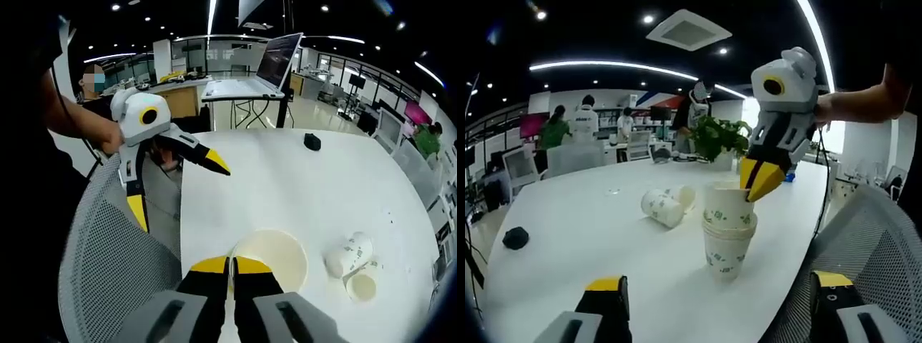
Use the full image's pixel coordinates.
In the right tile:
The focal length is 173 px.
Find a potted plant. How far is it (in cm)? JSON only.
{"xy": [718, 139], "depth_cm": 83.1}
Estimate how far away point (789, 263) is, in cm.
27.3
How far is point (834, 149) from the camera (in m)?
4.27
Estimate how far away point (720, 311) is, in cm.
18.3
